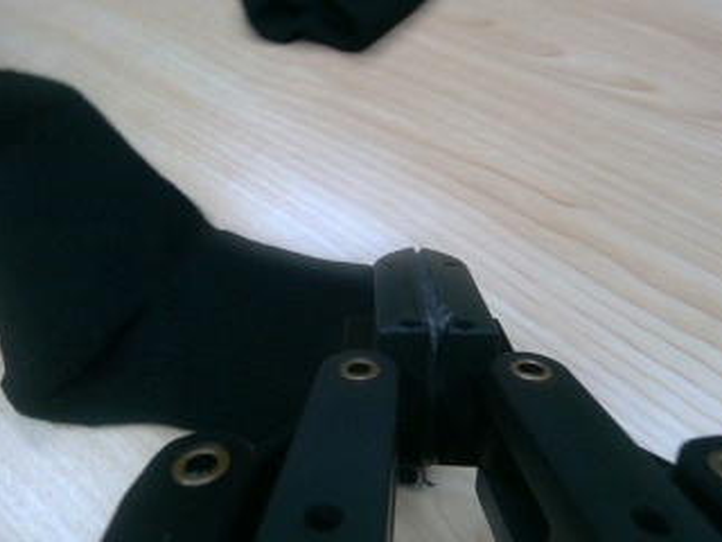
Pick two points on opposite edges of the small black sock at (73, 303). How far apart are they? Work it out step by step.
Actual size ≈ 10.4 cm
Edge pixels: (13, 404), (153, 172)
Size in pixels = √((153 - 13)² + (404 - 172)²) = 271 px
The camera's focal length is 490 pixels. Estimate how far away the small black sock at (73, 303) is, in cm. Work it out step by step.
Depth = focal length · actual size / size in pixels = 490 · 10.4 / 271 = 18.8 cm
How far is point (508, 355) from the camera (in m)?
0.078
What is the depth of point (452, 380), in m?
0.081
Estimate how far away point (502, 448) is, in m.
0.073
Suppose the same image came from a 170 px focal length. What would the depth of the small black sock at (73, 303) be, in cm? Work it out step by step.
Depth = focal length · actual size / size in pixels = 170 · 10.4 / 271 = 6.5 cm
